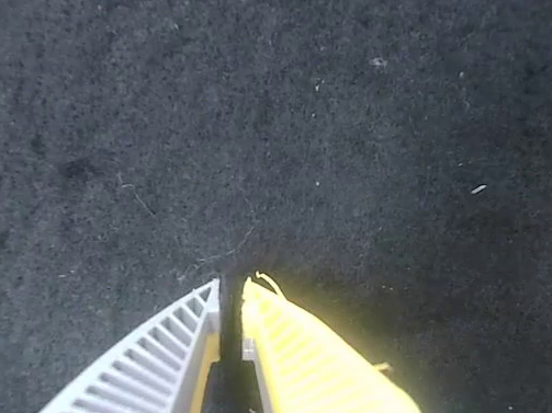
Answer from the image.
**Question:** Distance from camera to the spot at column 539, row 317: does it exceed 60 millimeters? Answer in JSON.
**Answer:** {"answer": true}

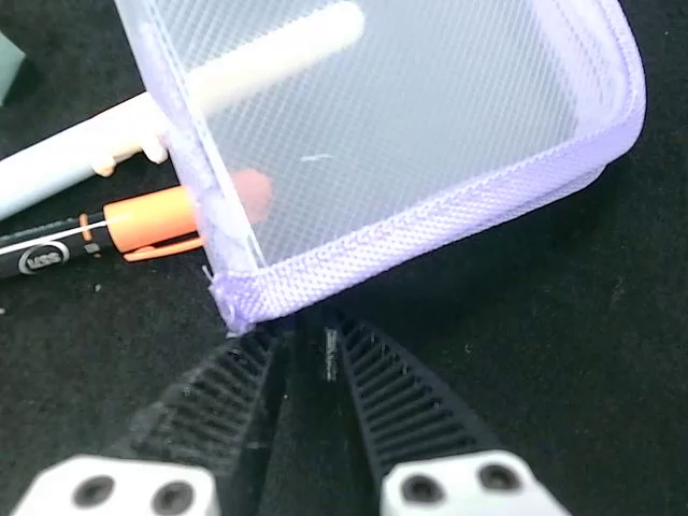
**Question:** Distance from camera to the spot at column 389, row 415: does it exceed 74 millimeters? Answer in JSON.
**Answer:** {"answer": true}

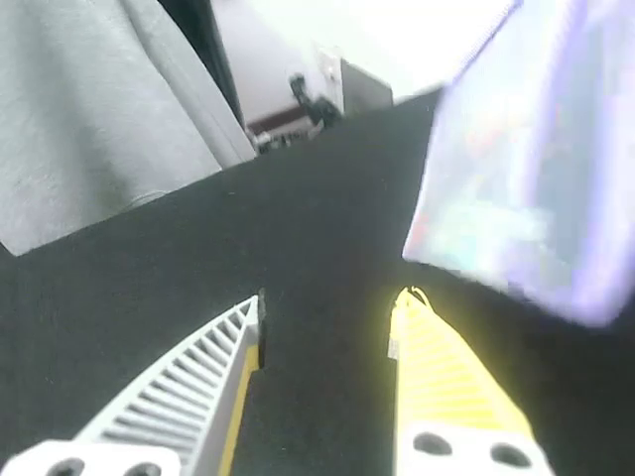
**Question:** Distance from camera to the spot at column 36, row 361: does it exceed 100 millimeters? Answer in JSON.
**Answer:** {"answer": true}

